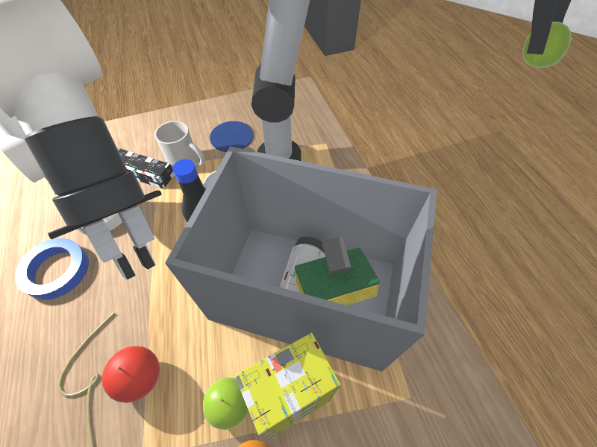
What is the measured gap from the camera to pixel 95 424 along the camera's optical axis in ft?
1.638

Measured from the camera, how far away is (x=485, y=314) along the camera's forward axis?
1.193m

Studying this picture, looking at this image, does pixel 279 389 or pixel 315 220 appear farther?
pixel 315 220

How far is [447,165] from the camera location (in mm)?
1574

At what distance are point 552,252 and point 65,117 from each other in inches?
62.63

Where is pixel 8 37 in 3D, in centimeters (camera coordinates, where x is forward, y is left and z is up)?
(27.9, 24.0, 15.4)

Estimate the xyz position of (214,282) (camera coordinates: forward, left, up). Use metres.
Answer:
(0.405, 0.101, -0.071)

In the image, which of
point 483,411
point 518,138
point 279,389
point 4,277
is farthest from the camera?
point 518,138

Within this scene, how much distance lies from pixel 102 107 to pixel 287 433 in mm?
1926

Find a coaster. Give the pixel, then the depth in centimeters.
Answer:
(231, 135), 82.4 centimeters

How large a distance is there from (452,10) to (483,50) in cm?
50.8

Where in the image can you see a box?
(287, 386)

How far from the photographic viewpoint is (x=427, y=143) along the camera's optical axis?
165.5 centimetres

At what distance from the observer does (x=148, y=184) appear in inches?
29.39

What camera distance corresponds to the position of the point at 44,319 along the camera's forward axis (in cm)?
58.5

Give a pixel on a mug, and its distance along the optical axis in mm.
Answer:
[177,147], 696 mm

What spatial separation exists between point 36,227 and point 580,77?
2.618 m

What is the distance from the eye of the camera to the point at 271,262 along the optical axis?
0.638 metres

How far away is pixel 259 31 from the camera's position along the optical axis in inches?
87.73

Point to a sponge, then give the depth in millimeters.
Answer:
(339, 282), 496 millimeters

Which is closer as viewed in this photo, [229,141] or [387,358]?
[387,358]
